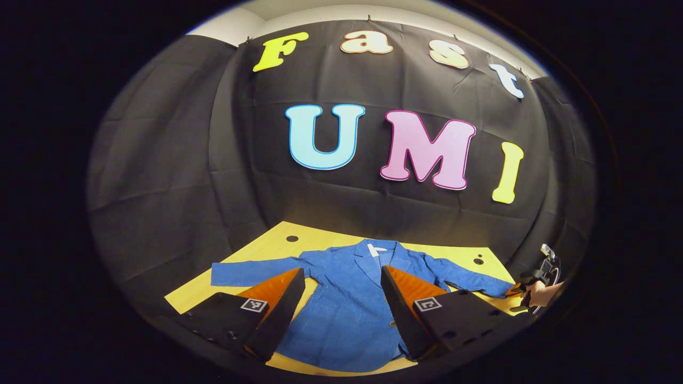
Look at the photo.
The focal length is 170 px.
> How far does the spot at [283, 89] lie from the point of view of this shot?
0.60m.
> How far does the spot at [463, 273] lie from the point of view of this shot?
0.45m.
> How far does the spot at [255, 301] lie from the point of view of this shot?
0.07m.
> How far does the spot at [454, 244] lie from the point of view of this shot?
0.64m.
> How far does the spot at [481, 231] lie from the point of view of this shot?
0.58m.
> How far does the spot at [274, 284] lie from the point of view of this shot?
0.10m.
